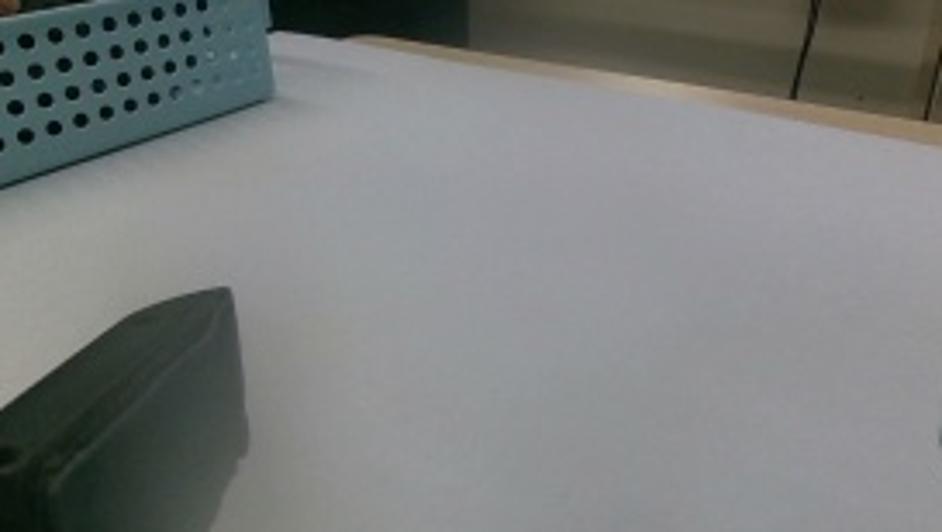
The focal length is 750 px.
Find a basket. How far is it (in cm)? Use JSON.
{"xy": [56, 77], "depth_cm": 39.6}
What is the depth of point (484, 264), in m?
0.313
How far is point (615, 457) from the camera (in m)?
0.216
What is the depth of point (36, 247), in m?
0.339
